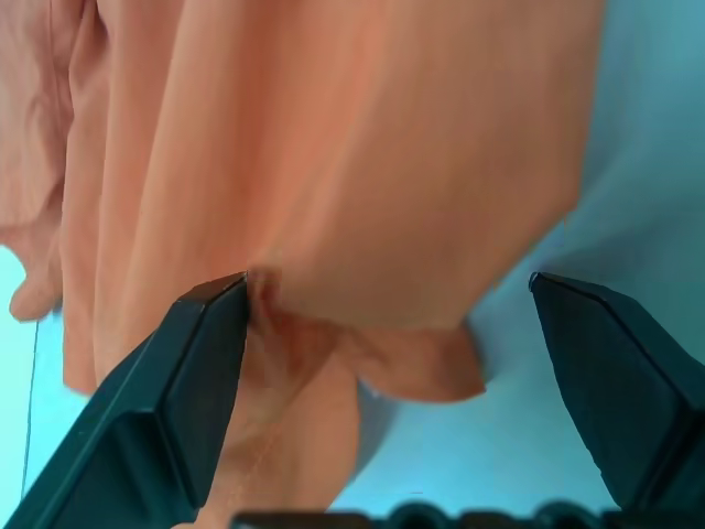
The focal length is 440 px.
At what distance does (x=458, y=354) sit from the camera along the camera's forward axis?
0.105 meters

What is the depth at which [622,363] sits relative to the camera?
0.071m

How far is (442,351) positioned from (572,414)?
0.099 ft

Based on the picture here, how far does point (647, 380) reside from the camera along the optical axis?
66mm

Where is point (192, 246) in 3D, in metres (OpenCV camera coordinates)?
(-0.040, -0.004, 0.108)

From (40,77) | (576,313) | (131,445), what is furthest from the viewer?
(40,77)

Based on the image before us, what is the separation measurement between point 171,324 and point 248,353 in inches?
1.07

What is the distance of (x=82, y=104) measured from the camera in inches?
7.02

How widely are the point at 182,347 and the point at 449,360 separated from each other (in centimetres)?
6.4

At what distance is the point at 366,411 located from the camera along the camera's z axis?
0.126m

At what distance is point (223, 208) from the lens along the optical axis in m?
0.107

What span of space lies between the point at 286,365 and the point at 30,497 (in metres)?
0.055

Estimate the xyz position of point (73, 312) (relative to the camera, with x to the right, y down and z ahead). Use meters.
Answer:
(-0.123, 0.022, 0.190)

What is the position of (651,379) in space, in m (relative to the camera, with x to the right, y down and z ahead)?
(0.045, 0.018, 0.065)

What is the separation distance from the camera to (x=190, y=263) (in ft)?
0.353

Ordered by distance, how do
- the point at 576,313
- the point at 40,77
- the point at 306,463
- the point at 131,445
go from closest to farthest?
the point at 131,445
the point at 576,313
the point at 306,463
the point at 40,77

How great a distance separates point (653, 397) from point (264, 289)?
2.78 inches

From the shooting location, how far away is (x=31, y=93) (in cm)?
19.7

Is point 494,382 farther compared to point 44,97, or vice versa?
point 44,97

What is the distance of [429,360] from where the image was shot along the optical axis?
10.6 cm

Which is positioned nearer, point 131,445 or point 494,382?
point 131,445

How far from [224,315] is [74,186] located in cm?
14.5

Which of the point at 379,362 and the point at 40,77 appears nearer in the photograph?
the point at 379,362
